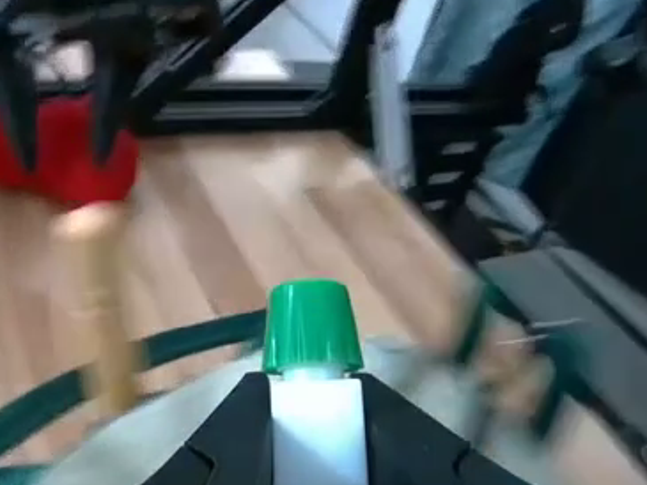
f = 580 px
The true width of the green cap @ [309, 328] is sixteen millimetres.
